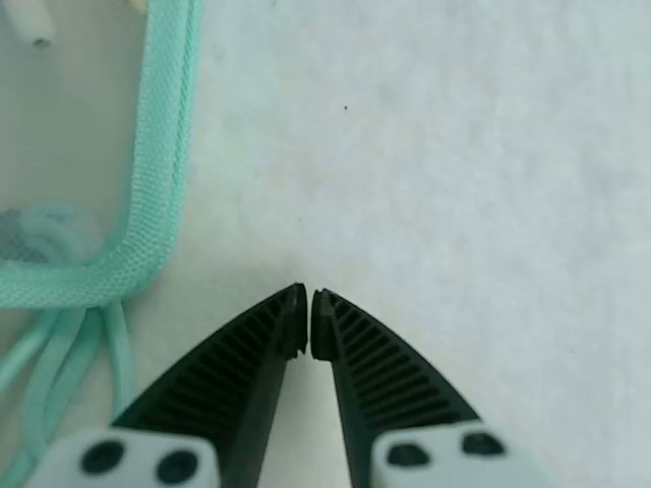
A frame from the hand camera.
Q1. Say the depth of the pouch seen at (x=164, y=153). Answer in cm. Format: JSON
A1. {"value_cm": 14.1}

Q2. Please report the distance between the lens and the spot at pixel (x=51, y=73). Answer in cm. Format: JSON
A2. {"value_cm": 16.1}

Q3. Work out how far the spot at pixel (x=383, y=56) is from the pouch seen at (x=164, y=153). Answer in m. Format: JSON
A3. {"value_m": 0.079}

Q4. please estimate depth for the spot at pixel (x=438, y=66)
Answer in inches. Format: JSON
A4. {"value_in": 6.1}

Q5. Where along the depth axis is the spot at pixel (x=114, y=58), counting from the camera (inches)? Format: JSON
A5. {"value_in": 6.3}

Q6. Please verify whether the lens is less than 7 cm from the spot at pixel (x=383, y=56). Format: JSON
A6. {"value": false}

